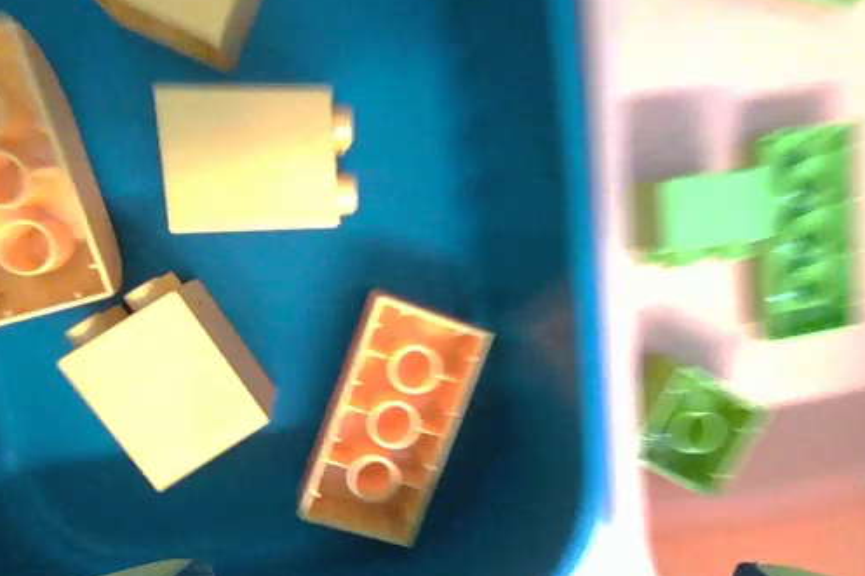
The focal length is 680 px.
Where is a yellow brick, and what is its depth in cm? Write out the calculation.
Position in the image: (246, 160)
Edge pixels: (161, 159), (337, 156)
Size in pixels = sqrt((337 - 161)**2 + (159 - 156)**2) = 176 px
True size ~ 3.8 cm
Distance from the camera = focal length * true size / size in pixels = 680 * 3.8 / 176 = 14.7 cm
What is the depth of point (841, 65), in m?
0.214
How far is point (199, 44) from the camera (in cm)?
15.7
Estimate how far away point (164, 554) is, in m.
0.195
